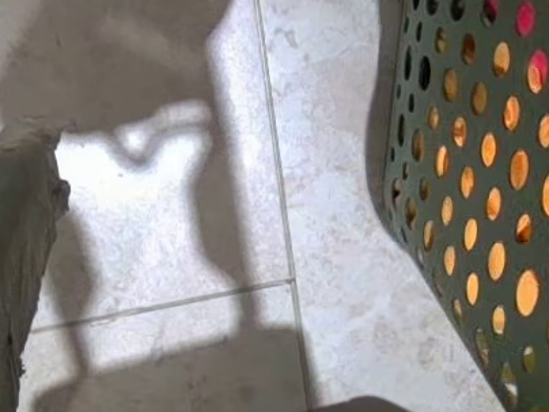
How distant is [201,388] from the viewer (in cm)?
60.5

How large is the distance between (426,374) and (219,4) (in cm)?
30.8

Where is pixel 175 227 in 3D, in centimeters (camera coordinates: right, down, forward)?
(-6.5, 1.4, 57.1)

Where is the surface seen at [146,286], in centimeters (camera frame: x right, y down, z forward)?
(-8.5, 5.2, 57.6)

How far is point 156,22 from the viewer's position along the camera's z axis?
53.5 centimetres

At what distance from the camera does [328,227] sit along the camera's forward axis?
59.8 cm

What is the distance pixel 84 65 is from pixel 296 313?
21.9 centimetres

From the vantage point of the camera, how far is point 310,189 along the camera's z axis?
23.15 inches

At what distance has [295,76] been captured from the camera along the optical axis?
0.566 m

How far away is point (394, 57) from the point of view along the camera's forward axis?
1.895 feet

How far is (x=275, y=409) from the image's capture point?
24.60 inches

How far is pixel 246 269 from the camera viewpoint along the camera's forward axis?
591 mm

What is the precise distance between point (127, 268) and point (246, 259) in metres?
0.079

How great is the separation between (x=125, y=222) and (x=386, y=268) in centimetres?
18.5

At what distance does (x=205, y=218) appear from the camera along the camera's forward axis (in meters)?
0.575

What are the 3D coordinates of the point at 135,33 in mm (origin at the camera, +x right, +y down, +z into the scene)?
(-85, -105, 534)
